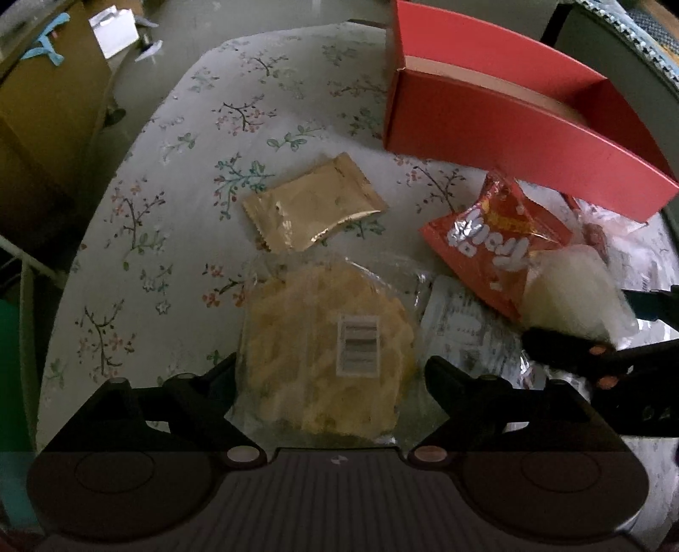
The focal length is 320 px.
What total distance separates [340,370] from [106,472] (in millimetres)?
94

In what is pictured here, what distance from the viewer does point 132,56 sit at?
0.69 meters

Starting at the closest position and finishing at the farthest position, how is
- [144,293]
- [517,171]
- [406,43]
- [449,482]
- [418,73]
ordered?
1. [449,482]
2. [418,73]
3. [144,293]
4. [517,171]
5. [406,43]

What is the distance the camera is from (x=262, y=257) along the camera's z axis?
180mm

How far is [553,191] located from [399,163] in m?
0.14

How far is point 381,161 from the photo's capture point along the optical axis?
0.21 meters

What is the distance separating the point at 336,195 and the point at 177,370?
0.14 m

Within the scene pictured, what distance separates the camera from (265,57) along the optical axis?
0.26 metres

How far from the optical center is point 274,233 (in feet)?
0.60

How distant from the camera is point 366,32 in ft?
1.08

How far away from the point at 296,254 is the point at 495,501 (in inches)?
6.30

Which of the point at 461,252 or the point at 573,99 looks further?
the point at 573,99

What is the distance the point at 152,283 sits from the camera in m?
0.17

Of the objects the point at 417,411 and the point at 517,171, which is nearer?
the point at 417,411

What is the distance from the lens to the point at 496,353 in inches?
6.10

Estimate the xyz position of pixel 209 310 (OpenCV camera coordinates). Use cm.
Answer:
(-7.3, 1.3, 17.0)

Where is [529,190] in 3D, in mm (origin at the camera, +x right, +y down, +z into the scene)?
(158, -80, 219)

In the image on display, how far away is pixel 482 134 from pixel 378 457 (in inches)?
8.09

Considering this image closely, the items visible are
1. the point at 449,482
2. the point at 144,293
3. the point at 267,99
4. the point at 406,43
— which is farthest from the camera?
the point at 406,43

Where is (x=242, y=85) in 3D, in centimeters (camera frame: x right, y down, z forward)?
(-8.9, -18.8, 24.3)

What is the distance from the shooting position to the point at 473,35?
0.24 metres

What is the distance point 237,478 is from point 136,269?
17.4 cm

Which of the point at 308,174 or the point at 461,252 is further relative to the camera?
the point at 308,174
